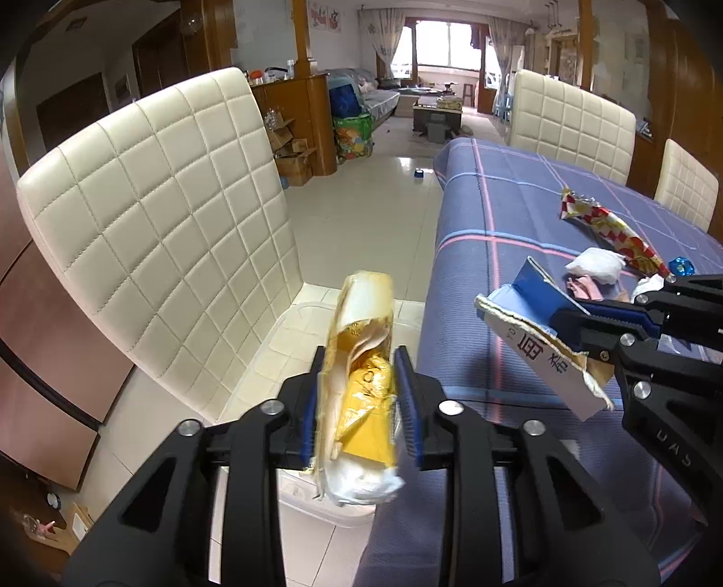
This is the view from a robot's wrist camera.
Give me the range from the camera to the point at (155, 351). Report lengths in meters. Around 0.278 meters.
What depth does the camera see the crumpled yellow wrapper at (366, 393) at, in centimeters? Around 9.5 centimeters.
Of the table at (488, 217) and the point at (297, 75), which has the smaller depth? The table at (488, 217).
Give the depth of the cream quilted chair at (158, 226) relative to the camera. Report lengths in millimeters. Around 271 millimeters.
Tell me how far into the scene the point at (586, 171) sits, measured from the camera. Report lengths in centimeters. Around 42.7 centimeters.
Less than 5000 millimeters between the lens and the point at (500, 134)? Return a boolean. True
